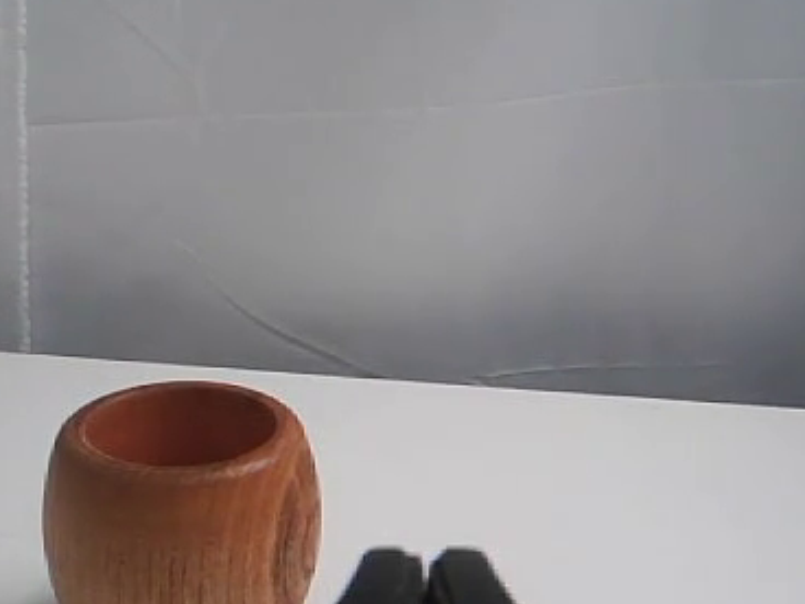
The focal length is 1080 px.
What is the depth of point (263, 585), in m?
0.409
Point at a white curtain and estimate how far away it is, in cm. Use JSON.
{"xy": [477, 119], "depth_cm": 77.6}
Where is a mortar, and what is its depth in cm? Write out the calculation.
Location: (182, 548)
Opposite edges: (44, 552), (318, 552)
Size in the image = 318 − 44 = 274 px
Physical size ≈ 10.5 cm
Distance from the camera = focal length × physical size / size in the image = 1080 × 10.5 / 274 = 41.4 cm
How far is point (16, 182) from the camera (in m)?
0.799
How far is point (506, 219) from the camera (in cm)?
80.9
